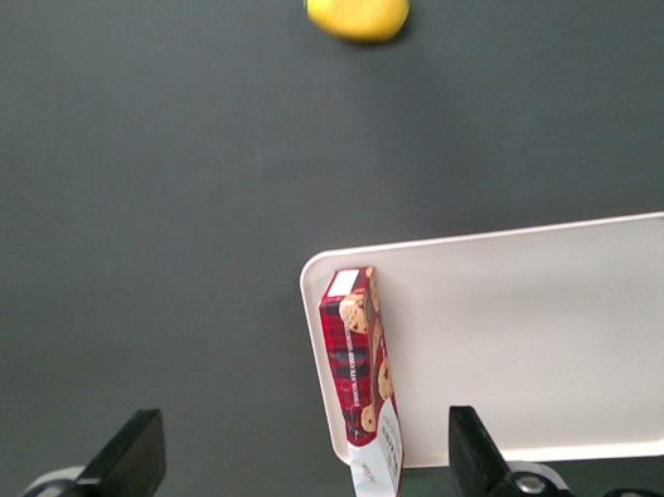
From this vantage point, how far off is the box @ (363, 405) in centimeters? 44 cm.
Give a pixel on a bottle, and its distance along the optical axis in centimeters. I can't spot any bottle.
